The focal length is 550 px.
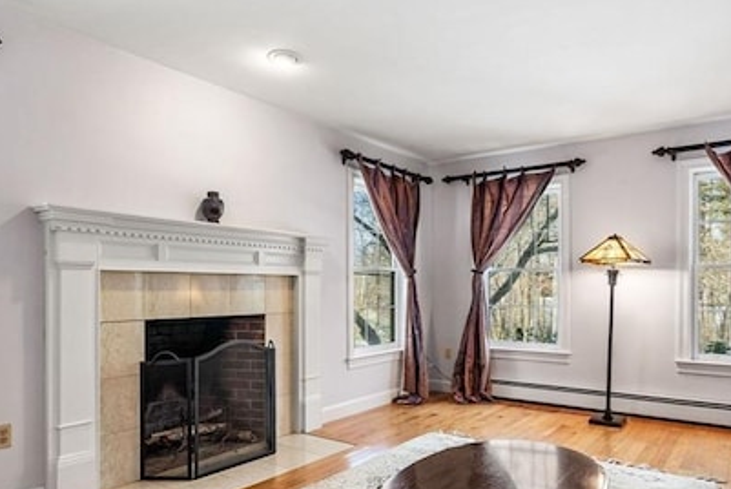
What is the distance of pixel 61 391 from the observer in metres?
2.79

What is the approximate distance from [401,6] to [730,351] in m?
3.71

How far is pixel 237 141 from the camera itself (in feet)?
12.9

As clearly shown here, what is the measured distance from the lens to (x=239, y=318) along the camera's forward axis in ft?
12.5

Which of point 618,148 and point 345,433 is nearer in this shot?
point 345,433

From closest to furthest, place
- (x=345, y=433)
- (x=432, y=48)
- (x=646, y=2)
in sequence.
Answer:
(x=646, y=2) < (x=432, y=48) < (x=345, y=433)

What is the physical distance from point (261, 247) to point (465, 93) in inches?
69.7

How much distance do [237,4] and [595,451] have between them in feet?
11.1

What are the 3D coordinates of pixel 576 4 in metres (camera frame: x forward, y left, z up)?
(2.64, -1.01, 1.13)

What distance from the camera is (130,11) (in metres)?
2.86

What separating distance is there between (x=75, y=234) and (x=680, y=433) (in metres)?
4.25

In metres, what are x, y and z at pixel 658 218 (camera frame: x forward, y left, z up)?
(4.51, -2.47, 0.22)

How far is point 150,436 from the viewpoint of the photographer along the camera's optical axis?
10.5 ft

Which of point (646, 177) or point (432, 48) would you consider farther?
point (646, 177)

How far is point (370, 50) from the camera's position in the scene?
3207 millimetres

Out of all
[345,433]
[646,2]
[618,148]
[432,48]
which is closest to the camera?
[646,2]

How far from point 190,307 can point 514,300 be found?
3.19 metres

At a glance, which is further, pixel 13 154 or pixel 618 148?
pixel 618 148

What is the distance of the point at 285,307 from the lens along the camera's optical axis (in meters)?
4.08

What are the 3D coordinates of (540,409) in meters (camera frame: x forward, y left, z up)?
(4.79, -1.59, -1.49)

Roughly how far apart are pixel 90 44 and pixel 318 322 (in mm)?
2282

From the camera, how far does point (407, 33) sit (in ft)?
9.81

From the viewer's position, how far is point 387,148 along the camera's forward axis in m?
5.30
